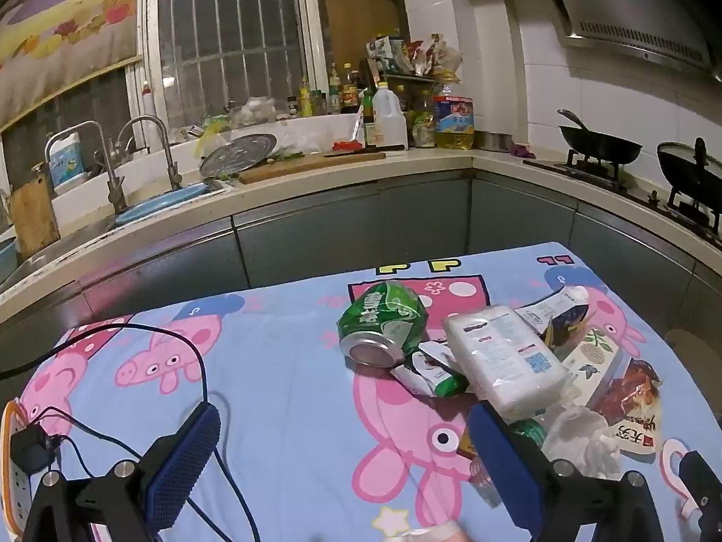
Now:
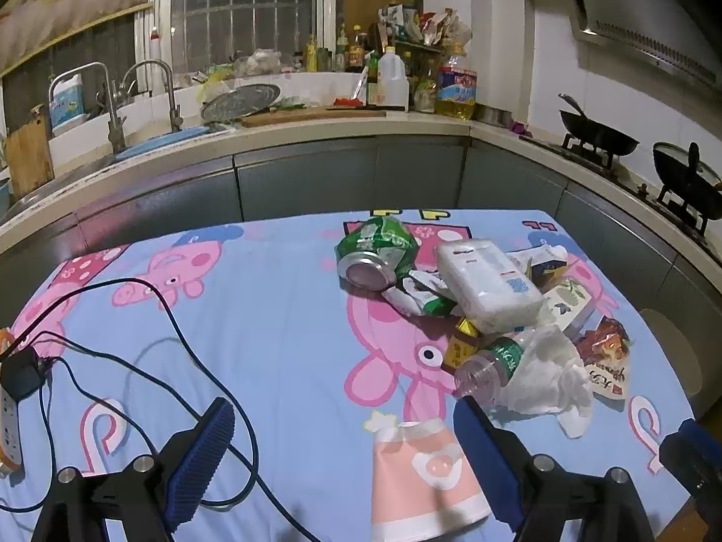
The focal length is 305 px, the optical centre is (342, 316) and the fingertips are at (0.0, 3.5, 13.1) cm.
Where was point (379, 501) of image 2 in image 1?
out of view
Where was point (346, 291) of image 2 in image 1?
[352, 370]
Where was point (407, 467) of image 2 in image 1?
out of view
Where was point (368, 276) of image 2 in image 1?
[374, 355]
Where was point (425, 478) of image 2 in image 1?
out of view
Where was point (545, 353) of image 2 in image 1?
[570, 433]
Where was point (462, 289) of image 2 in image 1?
[476, 376]
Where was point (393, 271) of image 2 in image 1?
[400, 348]
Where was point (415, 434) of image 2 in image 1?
out of view
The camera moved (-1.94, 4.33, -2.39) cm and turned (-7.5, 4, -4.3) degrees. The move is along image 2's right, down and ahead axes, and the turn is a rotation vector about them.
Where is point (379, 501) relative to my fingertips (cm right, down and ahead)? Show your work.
Match in image 1: out of view, so can't triangulate
Estimated depth ≈ 16.9 cm
Right of the camera ≈ 2.4 cm
Down from the camera ≈ 11.9 cm
Offset = (right, down, depth) - fingertips = (2.4, 11.9, 16.9) - (0.0, 3.5, 13.1) = (2.4, 8.4, 3.8) cm
Would closing now pinch that exact spot? no
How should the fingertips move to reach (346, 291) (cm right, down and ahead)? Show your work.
Match in image 1: (352, 370)
Lens distortion: small
Corrected for the turn = (352, 370) rotated by (7.5, -4, 4.3) degrees = (328, 329)
Parallax in y = 329 - 291 = 38 px
Pixels from centre = 329 - 316 = 13 px
Depth = (focal length × move down - pixels from centre × move ahead) / parallax = (305 × 4.33 - 13 × (-2.39)) / 38 = (1320.65 - (-31.07)) / 38 = 1351.72 / 38 = 35.6 cm
Right of the camera = (x - centre x) × depth / focal length = (346 - 342) × 35.6 / 305 = 0.5 cm
Down from the camera = (y - centre y) × depth / focal length = (291 - 316) × 35.6 / 305 = -2.9 cm
Offset = (right, down, depth) - fingertips = (0.5, -2.9, 35.6) - (0.0, 3.5, 13.1) = (0.5, -6.4, 22.5) cm
Would closing now pinch that exact spot? no
